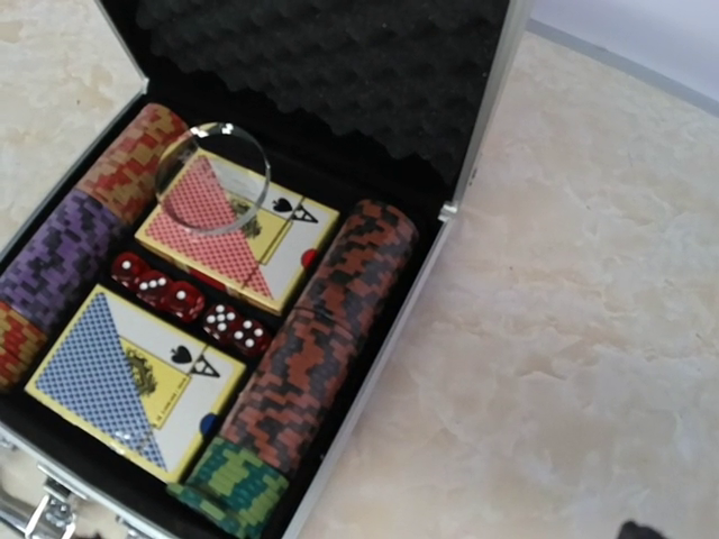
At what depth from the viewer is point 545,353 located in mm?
304

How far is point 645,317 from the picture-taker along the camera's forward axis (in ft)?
1.044

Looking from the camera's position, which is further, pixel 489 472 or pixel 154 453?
pixel 489 472

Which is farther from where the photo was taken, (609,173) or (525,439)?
(609,173)

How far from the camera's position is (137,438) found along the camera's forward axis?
24.6cm

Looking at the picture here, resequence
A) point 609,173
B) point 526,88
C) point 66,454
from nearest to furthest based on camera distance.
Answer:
1. point 66,454
2. point 609,173
3. point 526,88

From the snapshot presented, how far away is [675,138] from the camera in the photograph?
385mm

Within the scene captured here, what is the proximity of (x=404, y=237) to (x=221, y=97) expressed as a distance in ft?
0.437

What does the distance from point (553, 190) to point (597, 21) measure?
0.179 metres

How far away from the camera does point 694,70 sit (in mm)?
409

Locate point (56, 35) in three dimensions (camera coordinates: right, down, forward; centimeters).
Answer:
(-23.0, -18.2, 39.6)

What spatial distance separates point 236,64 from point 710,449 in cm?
33.6

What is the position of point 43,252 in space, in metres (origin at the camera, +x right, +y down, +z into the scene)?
(-0.155, -0.009, 0.264)

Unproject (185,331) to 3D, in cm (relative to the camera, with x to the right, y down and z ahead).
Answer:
(-8.4, 3.1, 27.9)

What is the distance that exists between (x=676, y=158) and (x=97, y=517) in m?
0.428

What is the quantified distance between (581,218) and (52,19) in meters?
0.423

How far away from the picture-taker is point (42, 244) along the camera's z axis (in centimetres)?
26.6

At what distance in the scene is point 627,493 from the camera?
271mm

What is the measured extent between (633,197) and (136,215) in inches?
12.18

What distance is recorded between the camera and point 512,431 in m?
0.284

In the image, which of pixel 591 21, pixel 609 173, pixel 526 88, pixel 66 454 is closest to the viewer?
pixel 66 454

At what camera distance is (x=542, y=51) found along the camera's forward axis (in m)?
0.414

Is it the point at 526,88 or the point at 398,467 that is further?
the point at 526,88
